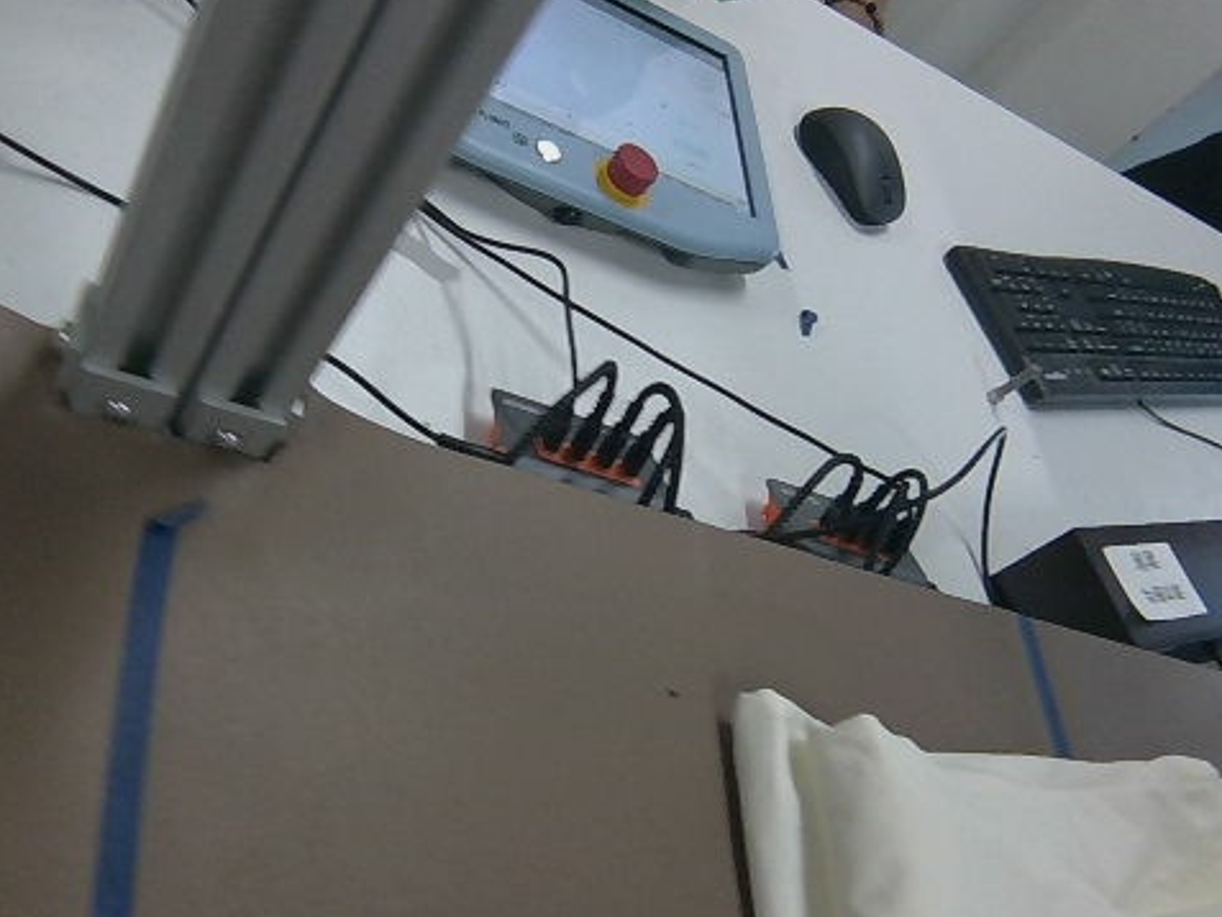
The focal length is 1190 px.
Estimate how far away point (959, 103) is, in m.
1.138
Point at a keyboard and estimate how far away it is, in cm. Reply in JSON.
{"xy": [1115, 329], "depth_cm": 101.4}
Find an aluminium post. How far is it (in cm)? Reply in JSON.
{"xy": [324, 165], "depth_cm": 29.0}
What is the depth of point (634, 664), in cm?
42.7
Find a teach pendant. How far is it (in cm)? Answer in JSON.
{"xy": [628, 124], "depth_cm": 74.2}
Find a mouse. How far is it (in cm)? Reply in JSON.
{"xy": [851, 165], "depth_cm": 90.4}
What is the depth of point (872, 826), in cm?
39.2
